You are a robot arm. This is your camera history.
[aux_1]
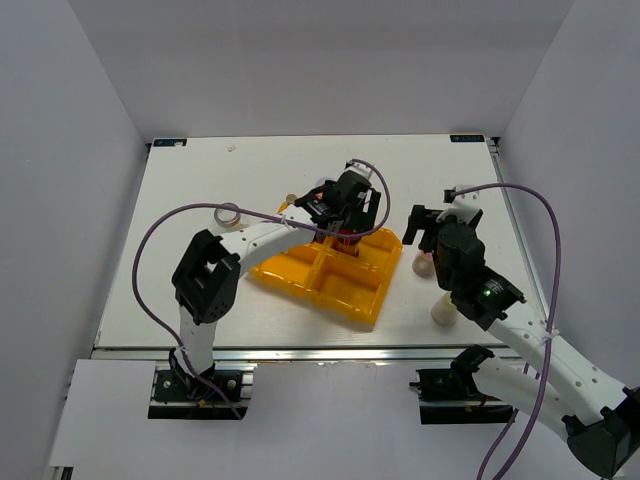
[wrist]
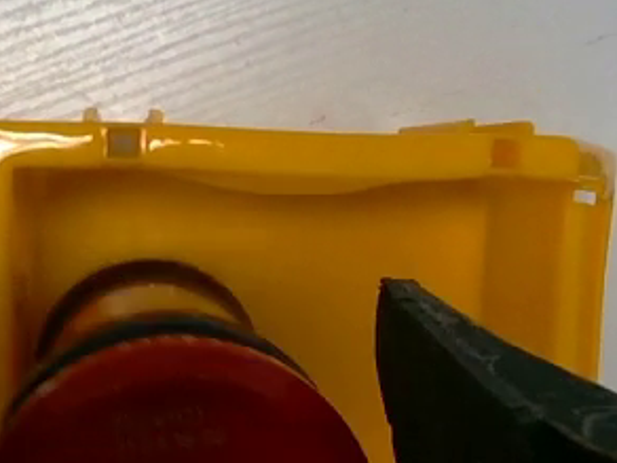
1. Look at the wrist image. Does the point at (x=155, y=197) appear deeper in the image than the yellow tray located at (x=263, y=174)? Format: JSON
{"value": true}
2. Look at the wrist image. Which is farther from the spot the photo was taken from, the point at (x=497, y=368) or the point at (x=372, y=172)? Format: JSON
{"value": "point at (x=372, y=172)"}
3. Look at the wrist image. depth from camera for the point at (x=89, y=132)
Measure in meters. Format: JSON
{"value_m": 0.178}
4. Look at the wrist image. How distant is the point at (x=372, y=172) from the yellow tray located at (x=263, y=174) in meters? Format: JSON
{"value_m": 0.025}
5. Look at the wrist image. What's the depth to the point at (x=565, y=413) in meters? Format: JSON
{"value_m": 0.091}
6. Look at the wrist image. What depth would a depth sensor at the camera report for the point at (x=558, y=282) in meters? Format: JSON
{"value_m": 0.245}
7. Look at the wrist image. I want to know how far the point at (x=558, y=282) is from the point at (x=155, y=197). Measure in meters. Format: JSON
{"value_m": 0.120}
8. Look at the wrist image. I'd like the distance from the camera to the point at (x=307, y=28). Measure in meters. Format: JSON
{"value_m": 0.264}
